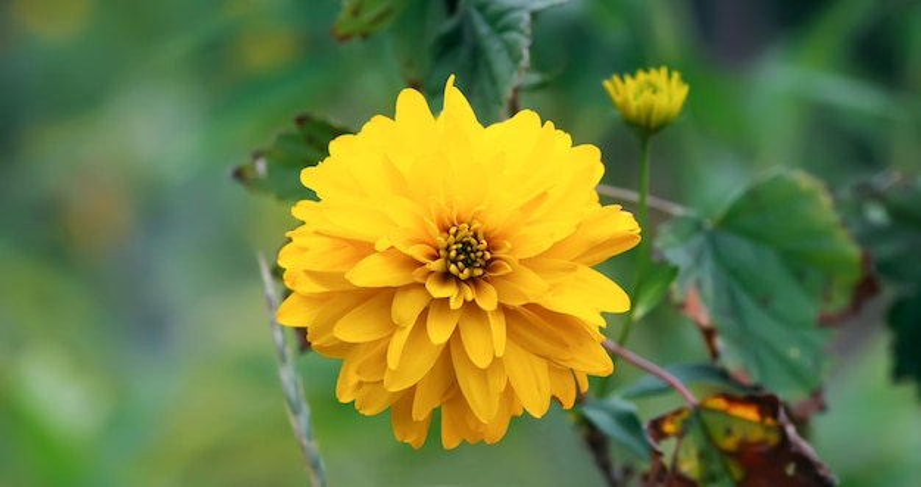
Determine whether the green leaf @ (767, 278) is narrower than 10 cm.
yep

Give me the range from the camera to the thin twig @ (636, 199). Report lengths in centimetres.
42.7 cm

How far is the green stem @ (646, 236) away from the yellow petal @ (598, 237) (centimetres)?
7.3 cm

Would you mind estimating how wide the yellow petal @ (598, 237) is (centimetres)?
0.9 cm

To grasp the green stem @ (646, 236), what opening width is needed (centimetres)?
0.2 cm

